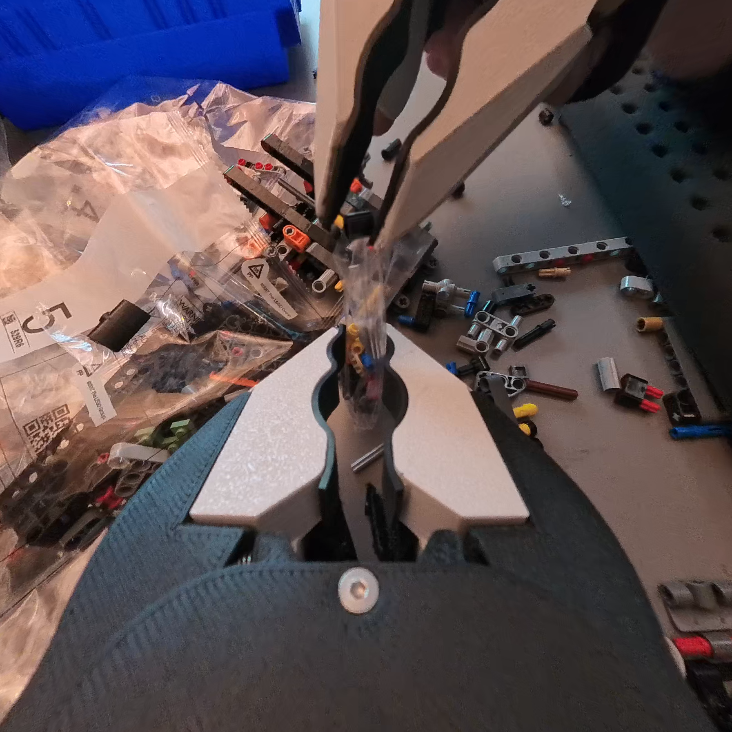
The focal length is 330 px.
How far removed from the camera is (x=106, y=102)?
0.251 meters

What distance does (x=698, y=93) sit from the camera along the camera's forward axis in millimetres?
188

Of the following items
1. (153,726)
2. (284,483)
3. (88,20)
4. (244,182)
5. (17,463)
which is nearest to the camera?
(153,726)

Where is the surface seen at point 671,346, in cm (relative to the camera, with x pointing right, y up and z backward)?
(15.0, 1.0, -16.3)

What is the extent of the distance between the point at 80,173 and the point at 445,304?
0.270m

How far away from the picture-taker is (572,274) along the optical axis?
192 millimetres

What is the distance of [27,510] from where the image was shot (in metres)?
0.128

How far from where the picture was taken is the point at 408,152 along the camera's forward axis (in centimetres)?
8.0

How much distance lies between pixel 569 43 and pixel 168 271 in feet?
0.558

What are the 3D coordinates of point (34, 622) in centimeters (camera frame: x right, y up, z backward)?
(-11.9, -9.2, -11.8)

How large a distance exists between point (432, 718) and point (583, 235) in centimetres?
23.9

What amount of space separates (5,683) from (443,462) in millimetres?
161

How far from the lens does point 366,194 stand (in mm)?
191

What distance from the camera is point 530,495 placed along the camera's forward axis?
0.068 m

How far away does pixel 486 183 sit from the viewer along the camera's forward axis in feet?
0.743

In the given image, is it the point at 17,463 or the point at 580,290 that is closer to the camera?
the point at 17,463

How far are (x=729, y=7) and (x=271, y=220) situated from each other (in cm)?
22.2

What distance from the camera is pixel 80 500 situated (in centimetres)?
13.4

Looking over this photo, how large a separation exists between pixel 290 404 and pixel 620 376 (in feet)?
0.544

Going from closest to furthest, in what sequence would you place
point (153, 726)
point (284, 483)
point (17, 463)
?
point (153, 726) → point (284, 483) → point (17, 463)

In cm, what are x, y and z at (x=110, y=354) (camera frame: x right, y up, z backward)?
(-12.1, 0.6, -15.4)

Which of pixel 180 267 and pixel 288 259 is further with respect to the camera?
pixel 288 259

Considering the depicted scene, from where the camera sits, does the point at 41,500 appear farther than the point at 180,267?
No
